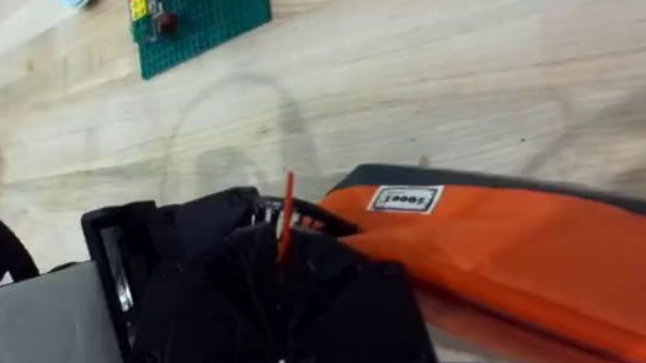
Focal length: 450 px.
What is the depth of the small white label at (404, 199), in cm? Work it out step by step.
Actual size ≈ 3.5 cm
Opposite edges: (370, 199), (437, 199)
Size in the image = 437 − 370 = 67 px
Depth = focal length × actual size ÷ size in the image = 450 × 3.5 ÷ 67 = 23.5 cm
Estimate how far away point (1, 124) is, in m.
0.648
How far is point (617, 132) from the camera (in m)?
0.219
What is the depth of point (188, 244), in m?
0.220
